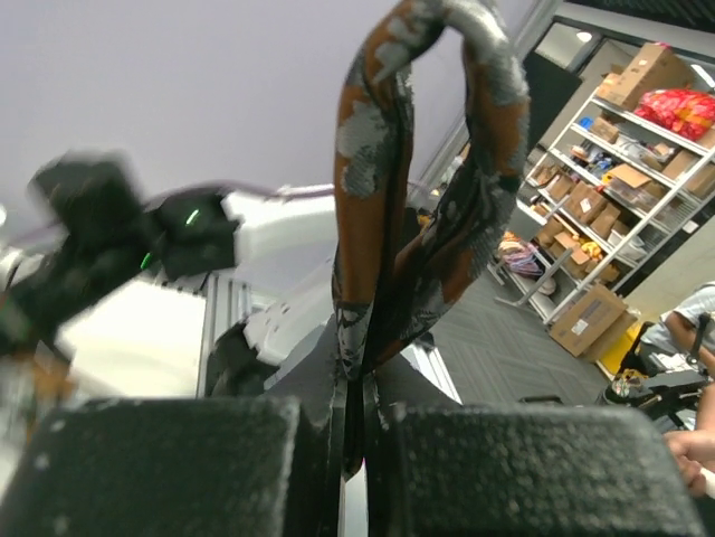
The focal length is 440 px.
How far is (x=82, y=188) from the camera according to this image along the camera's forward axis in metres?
0.340

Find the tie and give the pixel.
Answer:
(420,189)

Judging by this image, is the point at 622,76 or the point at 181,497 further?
the point at 622,76

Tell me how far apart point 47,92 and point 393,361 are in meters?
0.758

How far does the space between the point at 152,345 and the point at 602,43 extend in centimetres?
529.7

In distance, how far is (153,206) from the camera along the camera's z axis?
0.409 metres

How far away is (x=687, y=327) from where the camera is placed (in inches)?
80.92

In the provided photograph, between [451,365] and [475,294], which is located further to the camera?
[475,294]

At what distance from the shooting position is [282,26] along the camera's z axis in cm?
65.2

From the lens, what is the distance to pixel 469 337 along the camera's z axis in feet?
10.436

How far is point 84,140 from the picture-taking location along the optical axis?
682 mm

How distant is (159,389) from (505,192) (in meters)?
0.669

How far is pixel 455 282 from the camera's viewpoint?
8.7 cm

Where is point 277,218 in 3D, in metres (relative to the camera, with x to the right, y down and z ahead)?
(-0.083, -0.048, 0.442)

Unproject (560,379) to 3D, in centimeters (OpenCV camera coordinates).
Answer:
(154.7, 88.0, 334.8)

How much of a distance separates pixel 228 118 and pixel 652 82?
182.45 inches

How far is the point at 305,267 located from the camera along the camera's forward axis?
3.093 feet

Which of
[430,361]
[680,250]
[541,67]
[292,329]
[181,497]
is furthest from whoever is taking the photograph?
[680,250]
